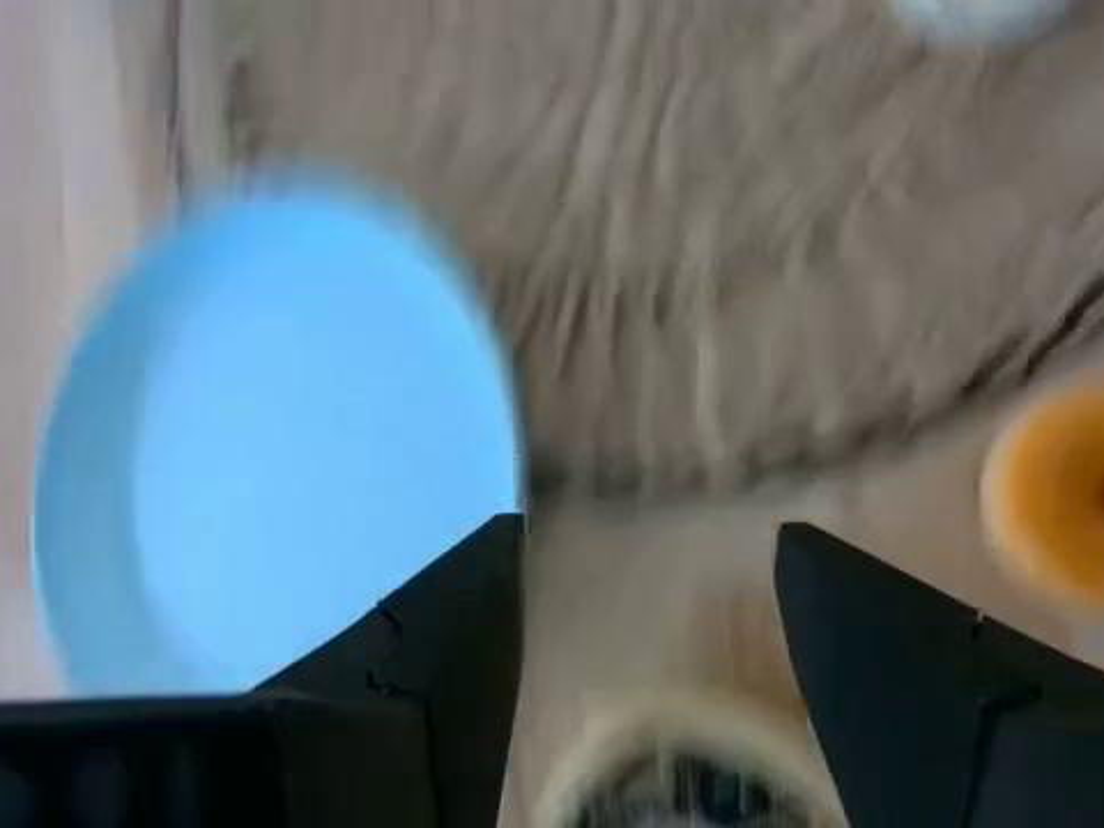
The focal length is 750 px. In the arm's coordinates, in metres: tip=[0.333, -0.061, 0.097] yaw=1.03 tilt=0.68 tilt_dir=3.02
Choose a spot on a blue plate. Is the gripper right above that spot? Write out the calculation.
Blue plate: pixel (277, 438)
Going straight down, the gripper lands at: (741, 578)
Error right in the picture: about -0.146 m
Error up in the picture: about 0.047 m
Picture right, in the arm's axes = (cos(yaw), sin(yaw)) = (cos(1.03), sin(1.03)) = (0.515, 0.857)
Picture up, in the arm's axes = (-sin(yaw), cos(yaw)) = (-0.857, 0.515)
Move = error right * picture right + error up * picture up = -0.146 * (0.515, 0.857) + 0.047 * (-0.857, 0.515) = (-0.115, -0.101) m
Target = tip + move = (0.333, -0.061) + (-0.115, -0.101) = (0.218, -0.162) m
Length of the move = sqrt((-0.115)^2 + (-0.101)^2) = 0.153 m
Lined up (within 0.02 m)? 0.153 >= 0.02, so no
